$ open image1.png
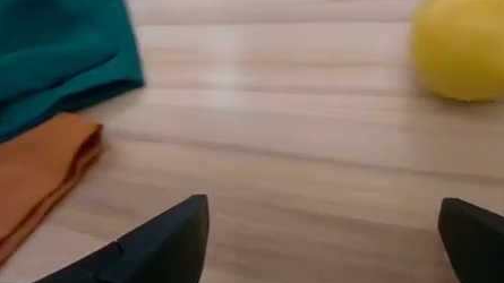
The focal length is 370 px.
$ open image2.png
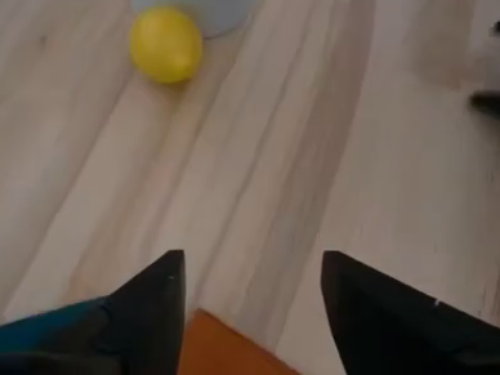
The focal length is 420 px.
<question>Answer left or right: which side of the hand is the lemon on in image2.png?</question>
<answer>left</answer>
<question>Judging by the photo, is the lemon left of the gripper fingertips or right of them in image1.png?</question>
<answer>right</answer>
